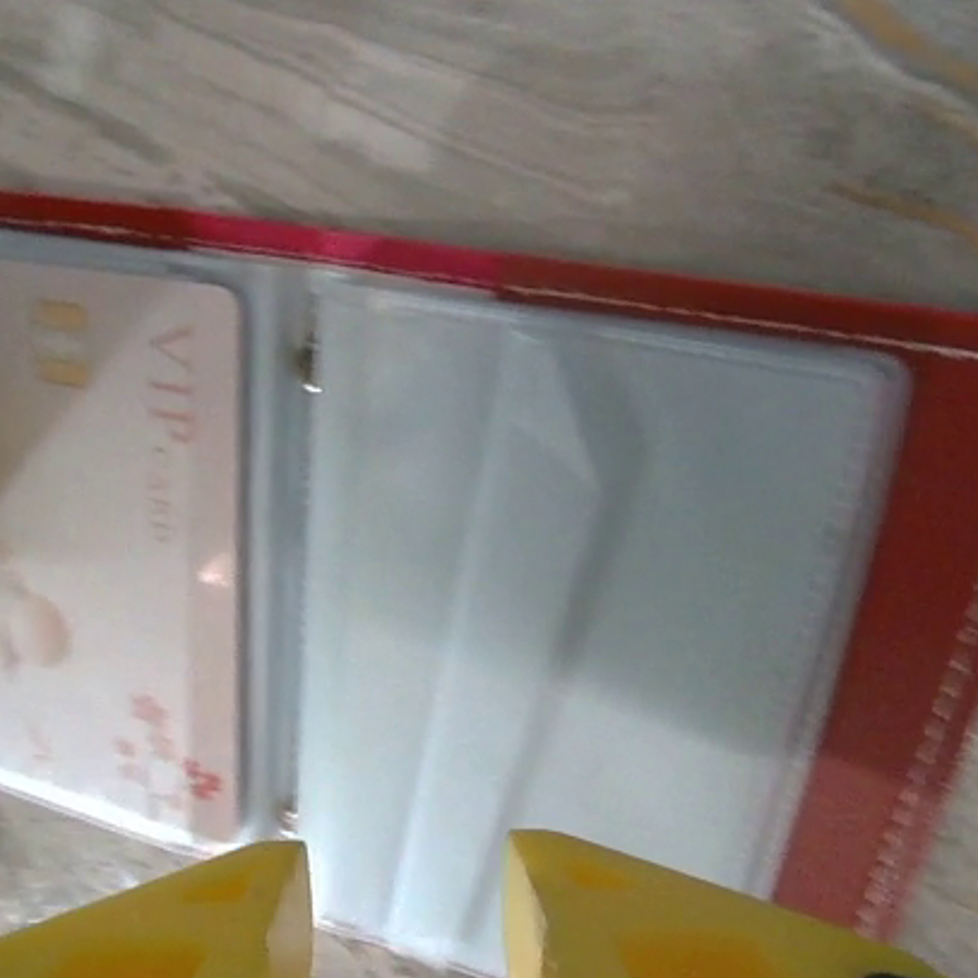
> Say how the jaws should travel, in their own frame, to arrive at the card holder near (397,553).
Looks like 0.1 cm to the left, 1.8 cm up and 3.7 cm forward.
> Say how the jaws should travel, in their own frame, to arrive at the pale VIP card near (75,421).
Looks like 4.6 cm to the left, 2.9 cm up and 5.5 cm forward.
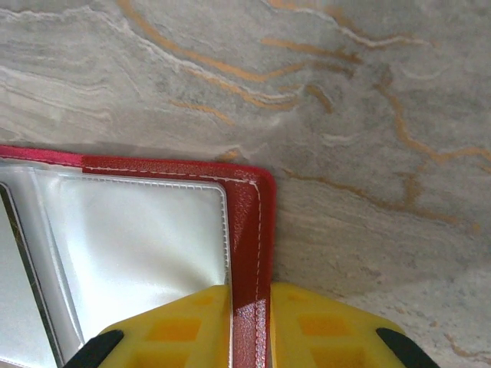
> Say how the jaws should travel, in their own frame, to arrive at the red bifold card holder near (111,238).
Looks like 4.5 cm to the left, 1.5 cm up and 1.1 cm forward.
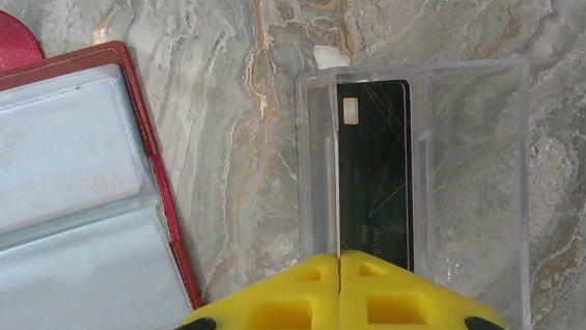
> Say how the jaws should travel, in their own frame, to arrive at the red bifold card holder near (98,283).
Looks like 11.6 cm to the left, 8.5 cm down and 7.4 cm forward.
